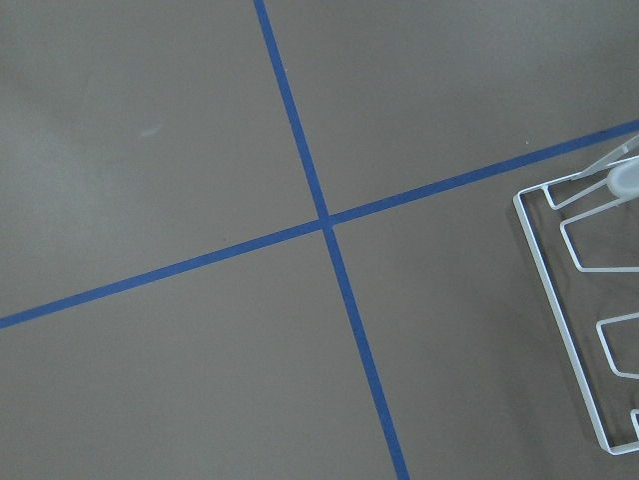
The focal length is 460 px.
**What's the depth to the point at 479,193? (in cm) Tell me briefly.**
The point at 479,193 sits about 42.8cm away.

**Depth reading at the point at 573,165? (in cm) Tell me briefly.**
About 42.3cm.

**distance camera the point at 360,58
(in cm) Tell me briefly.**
Close to 46.1cm.

